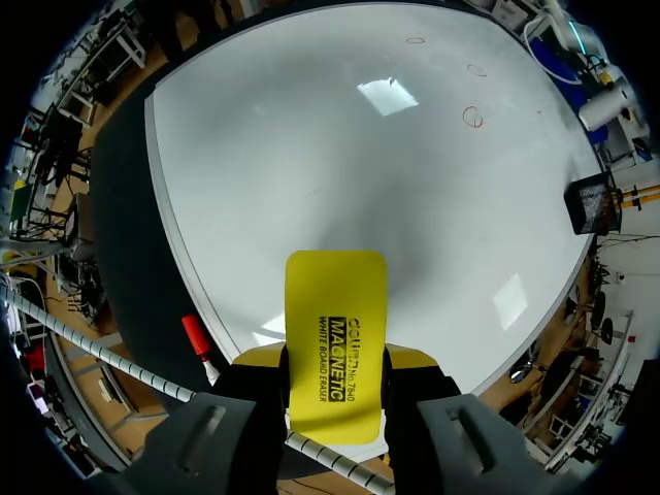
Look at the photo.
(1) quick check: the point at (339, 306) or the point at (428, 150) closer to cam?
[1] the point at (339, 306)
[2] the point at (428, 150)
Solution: [1]
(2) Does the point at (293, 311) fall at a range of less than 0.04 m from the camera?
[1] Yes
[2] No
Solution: [2]
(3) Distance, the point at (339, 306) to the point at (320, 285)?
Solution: 0.013 m
